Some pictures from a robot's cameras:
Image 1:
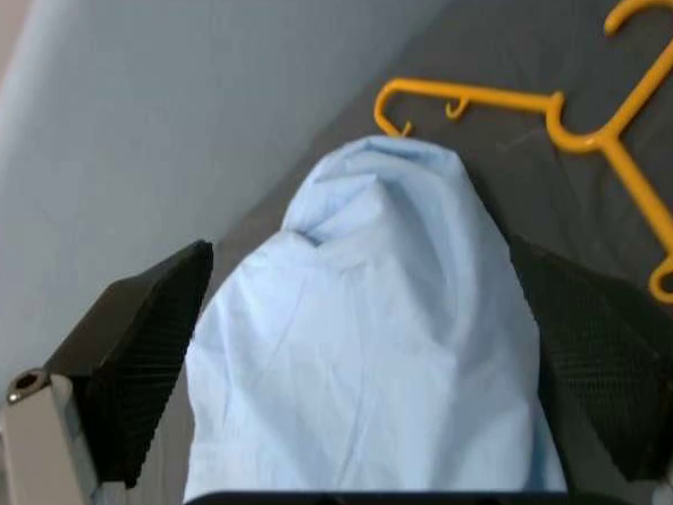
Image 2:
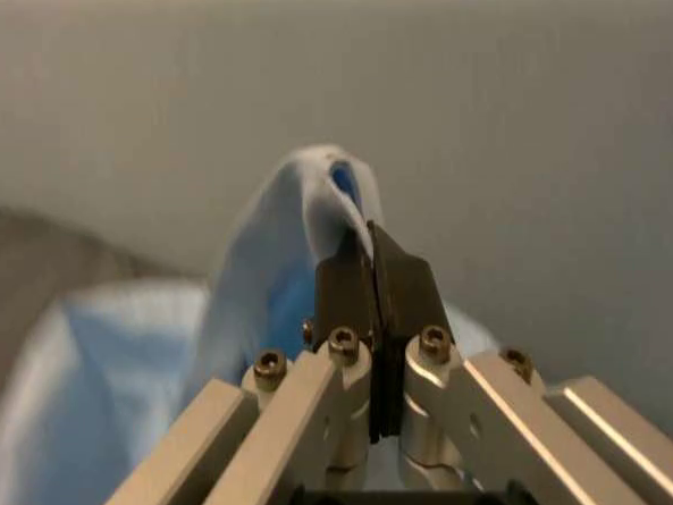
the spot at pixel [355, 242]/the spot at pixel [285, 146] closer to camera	The spot at pixel [355, 242].
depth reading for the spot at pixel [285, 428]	68 millimeters.
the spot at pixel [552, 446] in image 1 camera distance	228 millimeters.
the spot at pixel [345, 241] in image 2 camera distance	142 millimeters.
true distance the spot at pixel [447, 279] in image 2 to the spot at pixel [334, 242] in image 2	381 millimeters.
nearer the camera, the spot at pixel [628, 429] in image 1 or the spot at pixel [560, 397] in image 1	The spot at pixel [628, 429] in image 1.
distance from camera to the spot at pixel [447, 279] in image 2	494 millimeters.
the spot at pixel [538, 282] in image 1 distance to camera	108 millimeters.
